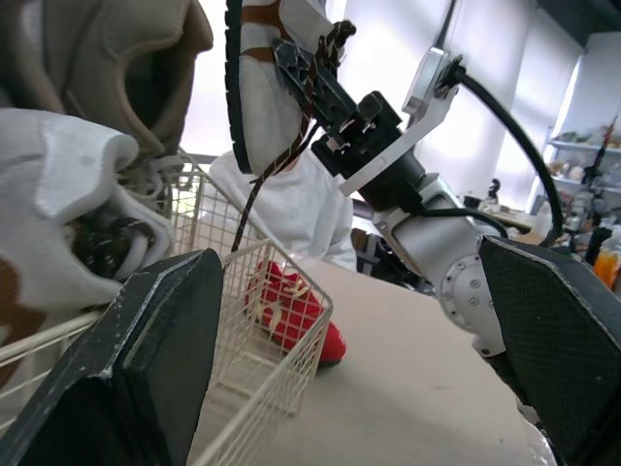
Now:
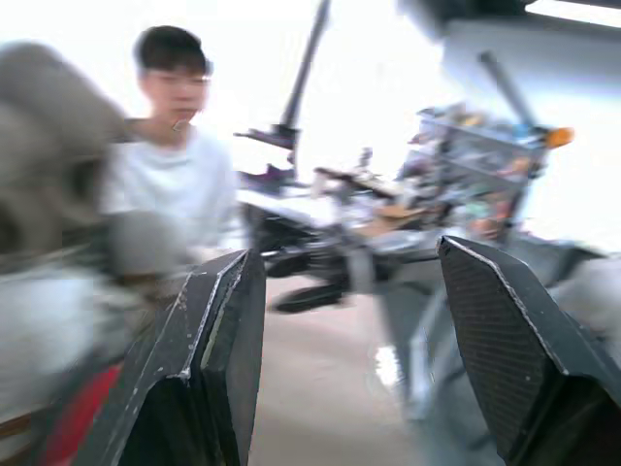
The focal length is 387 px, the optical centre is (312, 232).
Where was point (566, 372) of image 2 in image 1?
on the gripper
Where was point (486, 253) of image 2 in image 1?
on the gripper
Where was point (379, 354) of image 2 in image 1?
hidden
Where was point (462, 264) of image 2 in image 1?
on the gripper
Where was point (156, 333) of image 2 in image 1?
on the gripper
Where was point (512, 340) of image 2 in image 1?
on the gripper
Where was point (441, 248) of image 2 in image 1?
on the gripper
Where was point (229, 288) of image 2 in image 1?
on the gripper
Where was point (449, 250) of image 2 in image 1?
on the gripper
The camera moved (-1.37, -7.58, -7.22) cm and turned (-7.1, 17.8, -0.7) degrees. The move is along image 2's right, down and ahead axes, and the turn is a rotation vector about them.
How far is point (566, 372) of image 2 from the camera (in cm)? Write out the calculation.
In image 1: it moves with the camera, so can't triangulate
Estimated depth ≈ 5.5 cm
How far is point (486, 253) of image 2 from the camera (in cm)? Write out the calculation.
In image 1: it moves with the camera, so can't triangulate
Estimated depth ≈ 8.1 cm
